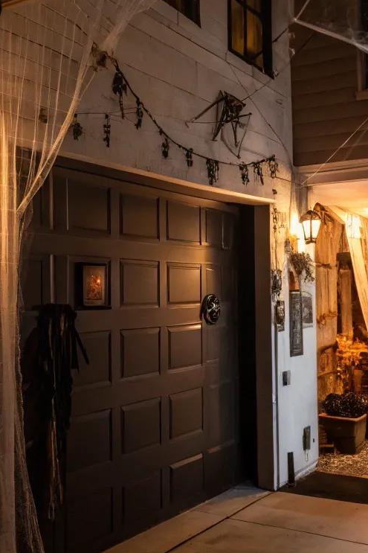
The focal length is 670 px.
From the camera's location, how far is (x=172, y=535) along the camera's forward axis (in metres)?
5.29

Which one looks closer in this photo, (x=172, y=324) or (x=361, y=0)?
(x=172, y=324)

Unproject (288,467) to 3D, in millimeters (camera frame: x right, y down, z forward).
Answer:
(1046, 1918, 6871)

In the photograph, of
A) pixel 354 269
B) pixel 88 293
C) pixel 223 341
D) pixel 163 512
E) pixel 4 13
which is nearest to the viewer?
pixel 4 13

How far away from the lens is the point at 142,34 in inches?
195

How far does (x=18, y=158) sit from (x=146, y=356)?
2.18 meters

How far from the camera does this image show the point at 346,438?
8.10m

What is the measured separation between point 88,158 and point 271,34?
3880 mm

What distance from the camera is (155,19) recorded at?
16.8 feet

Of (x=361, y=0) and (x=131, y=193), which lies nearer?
(x=131, y=193)

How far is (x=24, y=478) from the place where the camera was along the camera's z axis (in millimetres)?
3394

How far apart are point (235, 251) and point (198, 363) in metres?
1.30

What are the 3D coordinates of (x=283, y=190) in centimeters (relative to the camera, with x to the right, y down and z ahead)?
(105, -91, 712)

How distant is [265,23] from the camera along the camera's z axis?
7.30 metres

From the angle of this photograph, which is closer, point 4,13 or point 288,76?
point 4,13

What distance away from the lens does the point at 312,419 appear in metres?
7.52

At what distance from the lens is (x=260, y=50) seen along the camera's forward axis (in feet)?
23.6

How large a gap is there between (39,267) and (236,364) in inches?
120

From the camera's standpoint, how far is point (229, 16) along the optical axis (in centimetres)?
646

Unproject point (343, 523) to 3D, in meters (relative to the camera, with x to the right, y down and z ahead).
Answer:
(1.31, 2.03, 5.64)

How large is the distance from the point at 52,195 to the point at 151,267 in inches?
50.9

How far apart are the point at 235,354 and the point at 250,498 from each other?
1.36 meters

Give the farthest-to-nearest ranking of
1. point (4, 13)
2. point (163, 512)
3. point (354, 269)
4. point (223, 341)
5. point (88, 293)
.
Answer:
point (354, 269) > point (223, 341) > point (163, 512) > point (88, 293) > point (4, 13)
